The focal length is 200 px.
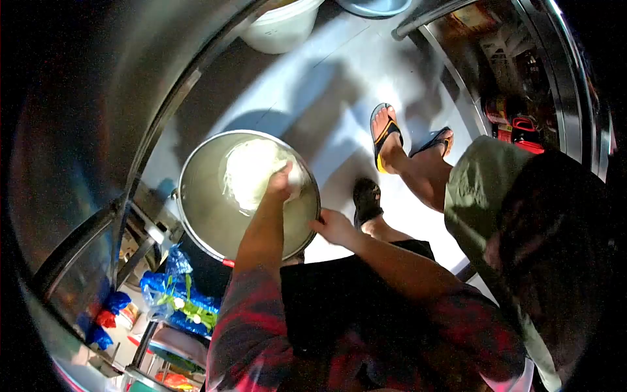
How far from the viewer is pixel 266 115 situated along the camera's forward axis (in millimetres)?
643

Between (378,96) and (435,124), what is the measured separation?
285 mm

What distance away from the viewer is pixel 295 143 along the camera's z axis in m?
0.696

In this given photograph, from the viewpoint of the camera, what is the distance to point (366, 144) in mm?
711

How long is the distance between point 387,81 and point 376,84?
0.171ft

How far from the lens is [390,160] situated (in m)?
0.649

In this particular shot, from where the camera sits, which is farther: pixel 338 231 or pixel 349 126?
pixel 349 126

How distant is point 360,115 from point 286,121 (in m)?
0.264

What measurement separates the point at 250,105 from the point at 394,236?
67.0cm

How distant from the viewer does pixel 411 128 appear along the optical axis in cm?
70.5

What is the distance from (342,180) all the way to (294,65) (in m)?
0.458

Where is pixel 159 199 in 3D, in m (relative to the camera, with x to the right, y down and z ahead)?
(-0.728, -0.002, 0.727)

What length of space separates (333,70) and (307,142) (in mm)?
281

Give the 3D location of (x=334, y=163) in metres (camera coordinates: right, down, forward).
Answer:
(0.069, -0.132, 0.734)

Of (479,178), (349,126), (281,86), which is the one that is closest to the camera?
(479,178)

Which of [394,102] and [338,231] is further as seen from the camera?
[394,102]

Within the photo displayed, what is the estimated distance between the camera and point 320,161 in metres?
0.730

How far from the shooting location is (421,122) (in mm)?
694

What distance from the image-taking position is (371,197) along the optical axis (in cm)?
74.3

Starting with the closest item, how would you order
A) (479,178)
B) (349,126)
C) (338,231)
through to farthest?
1. (479,178)
2. (338,231)
3. (349,126)

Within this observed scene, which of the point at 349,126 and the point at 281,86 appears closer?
the point at 281,86

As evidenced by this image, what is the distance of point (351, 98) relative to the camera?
2.105ft

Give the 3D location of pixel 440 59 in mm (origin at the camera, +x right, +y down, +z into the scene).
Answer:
(531, -594, 573)
